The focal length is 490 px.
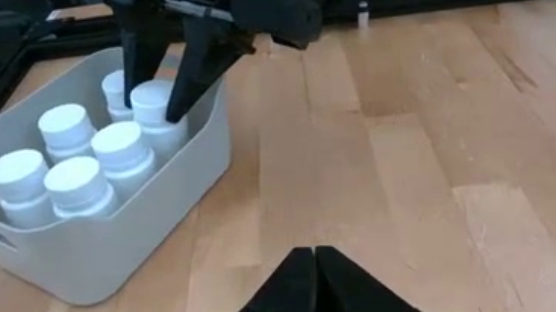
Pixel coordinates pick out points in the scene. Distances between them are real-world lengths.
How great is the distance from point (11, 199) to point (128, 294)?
0.097 m

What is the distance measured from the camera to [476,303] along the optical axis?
284 mm

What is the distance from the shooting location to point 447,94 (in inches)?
17.99

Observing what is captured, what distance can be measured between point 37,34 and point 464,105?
527 millimetres

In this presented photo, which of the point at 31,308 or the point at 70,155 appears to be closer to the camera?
the point at 31,308

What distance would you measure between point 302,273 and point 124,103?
0.319m

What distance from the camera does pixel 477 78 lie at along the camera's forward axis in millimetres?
474

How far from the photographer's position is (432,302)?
0.943 ft

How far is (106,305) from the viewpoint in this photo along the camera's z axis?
0.307 m

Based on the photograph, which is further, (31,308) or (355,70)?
(355,70)

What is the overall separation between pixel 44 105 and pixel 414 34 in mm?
390

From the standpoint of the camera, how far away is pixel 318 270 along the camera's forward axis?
91 mm

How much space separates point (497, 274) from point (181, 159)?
0.711ft

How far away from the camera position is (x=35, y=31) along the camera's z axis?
643 millimetres

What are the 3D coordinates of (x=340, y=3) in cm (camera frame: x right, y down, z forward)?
(7.1, -17.7, 58.8)

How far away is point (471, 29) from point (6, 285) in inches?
20.18

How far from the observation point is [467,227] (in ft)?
1.083

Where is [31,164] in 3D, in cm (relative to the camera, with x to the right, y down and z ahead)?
(-16.3, 0.6, 31.6)

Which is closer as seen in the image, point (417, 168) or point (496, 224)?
point (496, 224)

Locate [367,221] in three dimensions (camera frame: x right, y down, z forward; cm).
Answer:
(6.2, 4.6, 34.3)

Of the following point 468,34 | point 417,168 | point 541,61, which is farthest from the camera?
point 468,34

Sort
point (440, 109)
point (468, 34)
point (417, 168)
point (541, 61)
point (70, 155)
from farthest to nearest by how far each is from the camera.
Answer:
point (468, 34) > point (541, 61) > point (440, 109) > point (417, 168) > point (70, 155)

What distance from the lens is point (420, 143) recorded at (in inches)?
16.01
